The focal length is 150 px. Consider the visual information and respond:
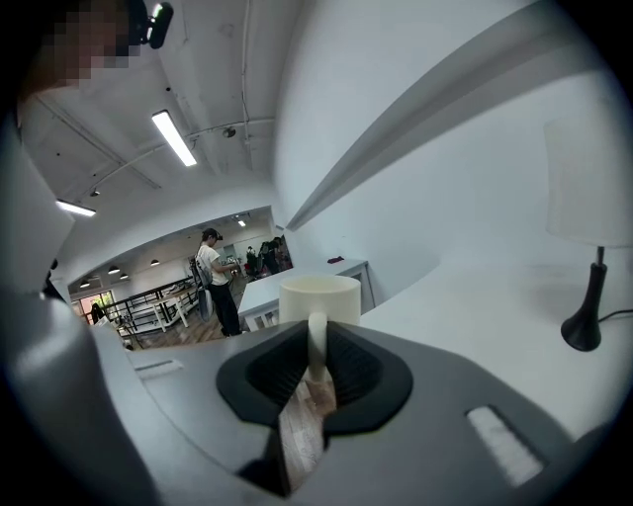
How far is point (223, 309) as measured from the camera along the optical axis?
1591 mm

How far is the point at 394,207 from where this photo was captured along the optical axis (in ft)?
2.526

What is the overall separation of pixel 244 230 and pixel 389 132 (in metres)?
4.100

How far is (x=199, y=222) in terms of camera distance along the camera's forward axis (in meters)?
2.687

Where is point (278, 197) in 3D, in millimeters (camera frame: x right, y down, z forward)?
(-861, -1074, 2976)

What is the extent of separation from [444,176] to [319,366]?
0.738 meters

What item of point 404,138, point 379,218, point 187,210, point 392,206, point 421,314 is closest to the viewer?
point 421,314

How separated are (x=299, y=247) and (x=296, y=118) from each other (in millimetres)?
2233

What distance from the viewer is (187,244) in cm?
351.3

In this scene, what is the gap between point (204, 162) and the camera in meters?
2.315

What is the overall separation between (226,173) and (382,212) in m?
3.537

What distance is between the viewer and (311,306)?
0.109 metres

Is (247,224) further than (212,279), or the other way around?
(247,224)

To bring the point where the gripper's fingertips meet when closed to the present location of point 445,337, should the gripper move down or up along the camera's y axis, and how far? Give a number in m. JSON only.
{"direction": "down", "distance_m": 0.137}

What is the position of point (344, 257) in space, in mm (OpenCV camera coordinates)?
(249, 90, 1454)

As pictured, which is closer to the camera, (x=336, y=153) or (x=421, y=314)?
(x=421, y=314)

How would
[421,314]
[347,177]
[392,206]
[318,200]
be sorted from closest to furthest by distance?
[421,314] < [392,206] < [347,177] < [318,200]

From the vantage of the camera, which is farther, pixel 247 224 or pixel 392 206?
pixel 247 224

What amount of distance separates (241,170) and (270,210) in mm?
1164

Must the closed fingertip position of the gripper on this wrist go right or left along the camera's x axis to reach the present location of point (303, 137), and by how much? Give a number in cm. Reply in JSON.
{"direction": "left", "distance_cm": 14.5}

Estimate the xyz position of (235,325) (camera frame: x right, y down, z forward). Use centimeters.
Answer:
(-110.2, 102.2, 168.9)

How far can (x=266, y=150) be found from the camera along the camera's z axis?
101.89 inches

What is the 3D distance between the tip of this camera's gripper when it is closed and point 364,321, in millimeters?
359

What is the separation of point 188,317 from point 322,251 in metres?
3.719

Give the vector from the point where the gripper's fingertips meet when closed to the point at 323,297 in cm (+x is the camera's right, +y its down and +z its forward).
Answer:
(1.0, -1.6, 0.2)

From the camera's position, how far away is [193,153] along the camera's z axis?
1.632 meters

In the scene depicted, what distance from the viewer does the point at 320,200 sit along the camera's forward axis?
5.126 feet
